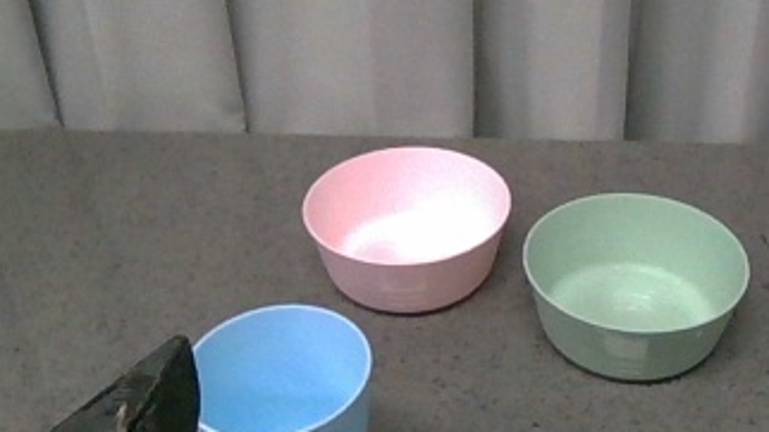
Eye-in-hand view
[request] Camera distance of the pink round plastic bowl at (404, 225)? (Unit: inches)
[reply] Roughly 23.7 in from the viewpoint.
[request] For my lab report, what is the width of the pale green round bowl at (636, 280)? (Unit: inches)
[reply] Just about 4.5 in.
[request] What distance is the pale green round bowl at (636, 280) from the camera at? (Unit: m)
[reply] 0.550 m.
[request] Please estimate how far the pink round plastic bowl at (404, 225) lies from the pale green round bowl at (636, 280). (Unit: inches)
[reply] Estimated: 5.9 in.
